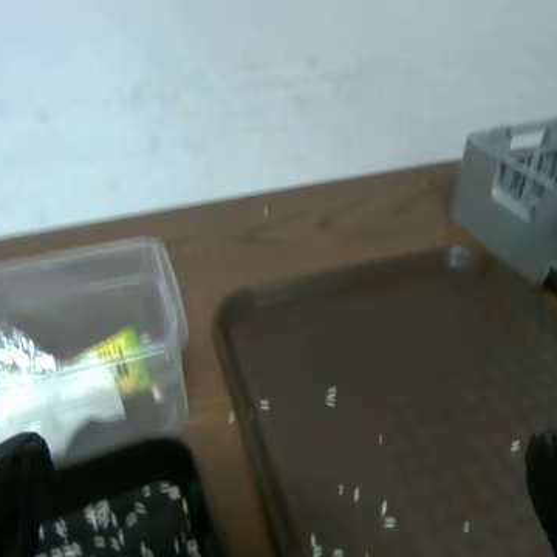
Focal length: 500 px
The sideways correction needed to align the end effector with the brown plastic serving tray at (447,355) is 0.134 m right.
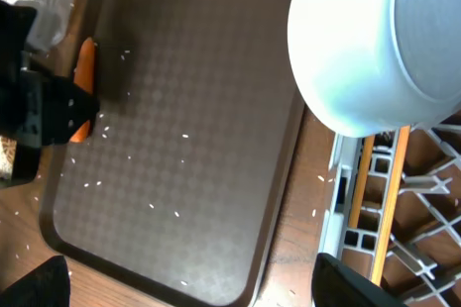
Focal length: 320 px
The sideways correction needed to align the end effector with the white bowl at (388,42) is 0.092 m right.
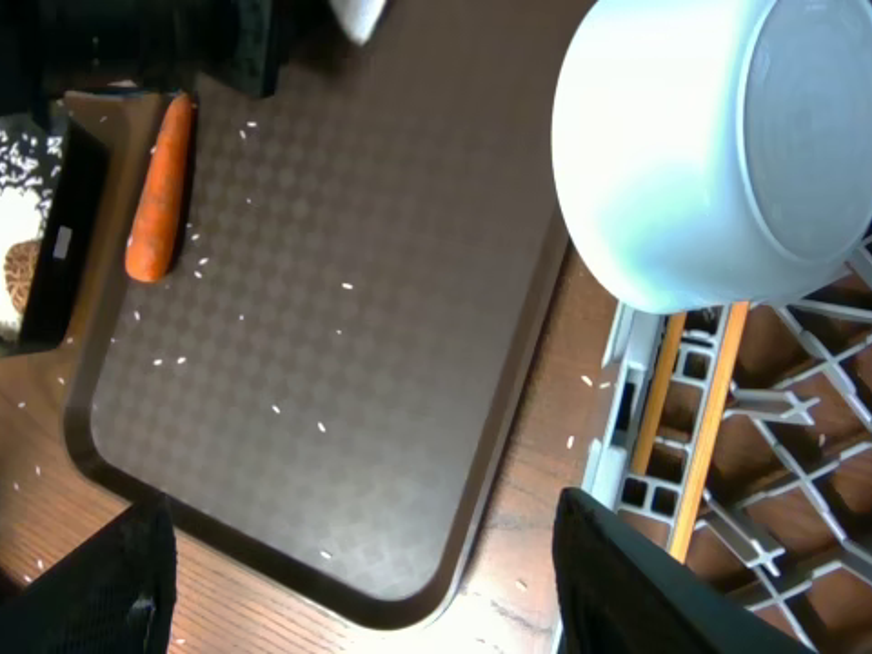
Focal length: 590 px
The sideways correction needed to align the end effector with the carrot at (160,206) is 0.143 m left.
